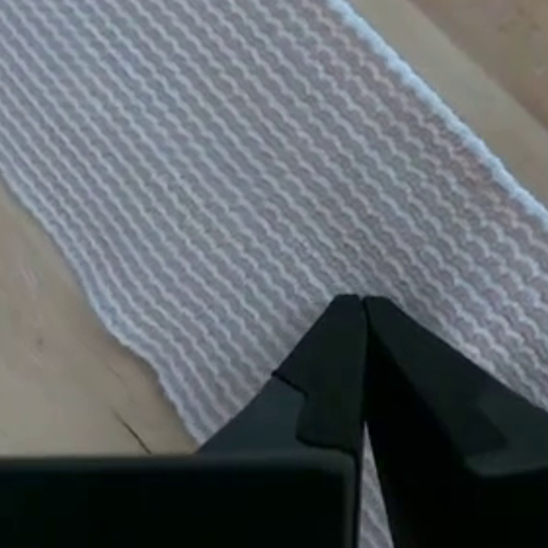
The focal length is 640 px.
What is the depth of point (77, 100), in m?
0.128
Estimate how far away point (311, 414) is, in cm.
6.6
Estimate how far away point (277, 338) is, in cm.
11.6
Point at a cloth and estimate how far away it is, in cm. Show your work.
Location: (248, 174)
Edge pixels: (100, 317), (383, 43)
Span in the image = sqrt((383 - 100)^2 + (317 - 43)^2) = 394 px
Real span ≈ 7.6 cm
Depth = focal length * real span / span in the image = 640 * 7.6 / 394 = 12.3 cm
